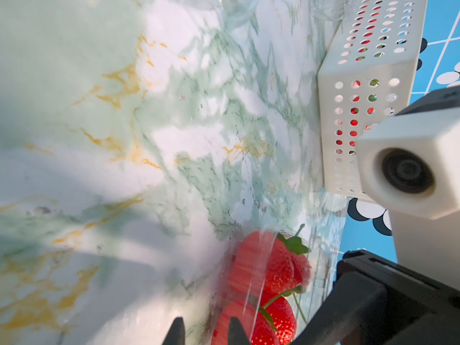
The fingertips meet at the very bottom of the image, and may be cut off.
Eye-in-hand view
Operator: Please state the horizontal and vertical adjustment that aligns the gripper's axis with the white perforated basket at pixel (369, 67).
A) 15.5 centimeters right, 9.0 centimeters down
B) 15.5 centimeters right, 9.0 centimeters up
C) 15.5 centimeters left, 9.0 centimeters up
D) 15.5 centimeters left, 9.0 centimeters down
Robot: B) 15.5 centimeters right, 9.0 centimeters up
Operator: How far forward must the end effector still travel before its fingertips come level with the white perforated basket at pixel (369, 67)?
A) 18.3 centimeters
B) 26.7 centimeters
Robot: A) 18.3 centimeters
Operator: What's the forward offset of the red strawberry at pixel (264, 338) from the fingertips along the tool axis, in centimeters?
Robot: 2.6 centimeters
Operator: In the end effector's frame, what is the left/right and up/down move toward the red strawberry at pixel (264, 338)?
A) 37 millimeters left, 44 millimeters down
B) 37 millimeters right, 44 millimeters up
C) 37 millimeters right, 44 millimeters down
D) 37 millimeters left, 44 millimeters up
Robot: C) 37 millimeters right, 44 millimeters down
